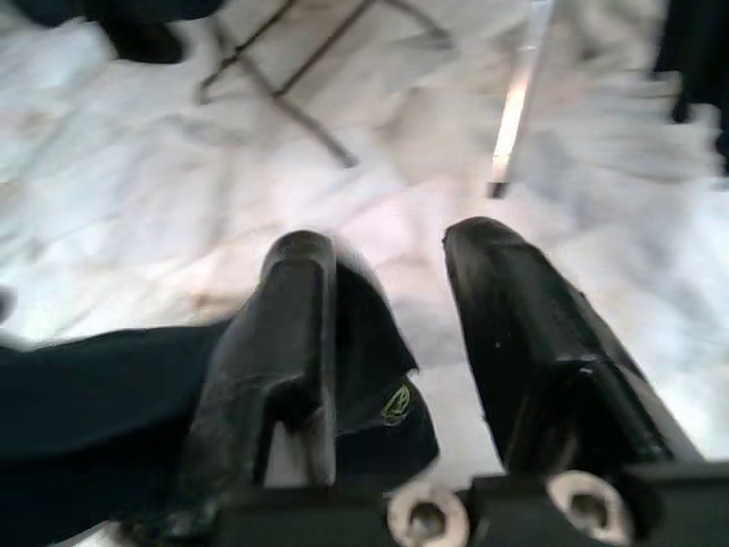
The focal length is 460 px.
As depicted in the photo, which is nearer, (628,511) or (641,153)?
(628,511)

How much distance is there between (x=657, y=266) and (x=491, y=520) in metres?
0.95

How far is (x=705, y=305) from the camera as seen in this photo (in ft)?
2.65

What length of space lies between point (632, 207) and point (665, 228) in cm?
7.1

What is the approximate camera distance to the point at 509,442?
0.08 m

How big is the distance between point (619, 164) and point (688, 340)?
1.311ft

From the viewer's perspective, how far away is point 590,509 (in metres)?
0.06

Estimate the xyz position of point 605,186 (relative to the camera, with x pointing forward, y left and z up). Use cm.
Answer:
(96.0, -50.4, 16.8)

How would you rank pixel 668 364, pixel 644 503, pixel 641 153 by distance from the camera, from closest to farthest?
pixel 644 503 → pixel 668 364 → pixel 641 153

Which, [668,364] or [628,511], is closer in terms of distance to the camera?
[628,511]

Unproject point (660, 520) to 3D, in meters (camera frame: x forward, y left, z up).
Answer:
(0.052, -0.034, -0.029)

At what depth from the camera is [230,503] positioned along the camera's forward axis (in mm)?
58

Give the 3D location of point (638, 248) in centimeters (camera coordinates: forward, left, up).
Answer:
(86.8, -51.9, 3.3)

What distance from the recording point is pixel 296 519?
5.6cm

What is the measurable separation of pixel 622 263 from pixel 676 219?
14.3 cm

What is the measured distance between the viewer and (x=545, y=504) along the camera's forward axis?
2.25 inches

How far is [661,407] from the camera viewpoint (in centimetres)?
7.1

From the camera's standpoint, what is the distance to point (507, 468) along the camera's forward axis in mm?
81

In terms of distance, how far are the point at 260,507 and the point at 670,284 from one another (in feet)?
3.15

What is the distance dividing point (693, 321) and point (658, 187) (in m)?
0.29

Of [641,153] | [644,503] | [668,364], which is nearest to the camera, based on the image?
[644,503]

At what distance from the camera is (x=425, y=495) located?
5.8 cm
